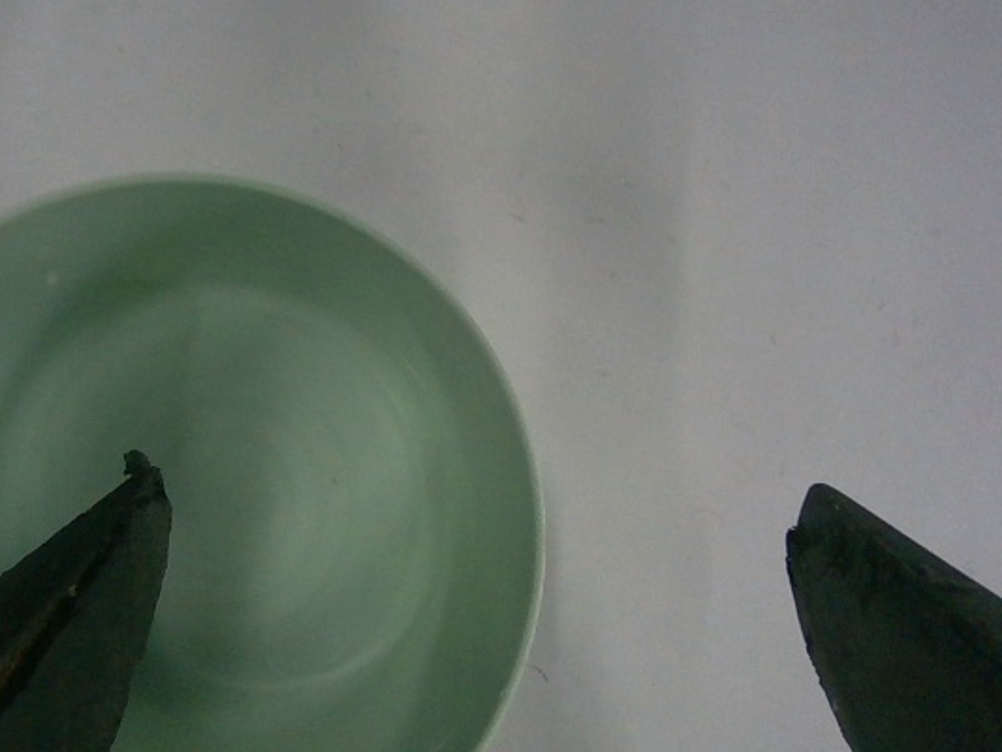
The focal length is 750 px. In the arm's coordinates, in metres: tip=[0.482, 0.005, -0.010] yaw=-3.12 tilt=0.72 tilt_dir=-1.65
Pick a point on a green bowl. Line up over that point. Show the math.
Green bowl: at (219, 328)
Where the gripper would land: (445, 485)
Offset right in the image ≈ -0.047 m
Offset up in the image ≈ 0.032 m
Image right, in the arm's axes = (cos(yaw), sin(yaw)) = (cos(-3.12), sin(-3.12)) = (-1.000, -0.022)
Image up, in the arm's axes = (-sin(yaw), cos(yaw)) = (0.022, -1.000)
Move = offset right × image right + offset up × image up = -0.047 × (-1.000, -0.022) + 0.032 × (0.022, -1.000) = (0.048, -0.031) m
Target = tip + move = (0.482, 0.005) + (0.048, -0.031) = (0.530, -0.026) m
Length of the move = √(0.048² + (-0.031)²) = 0.057 m
Already lined up (within 0.02 m)? 0.057 ≥ 0.02, so no
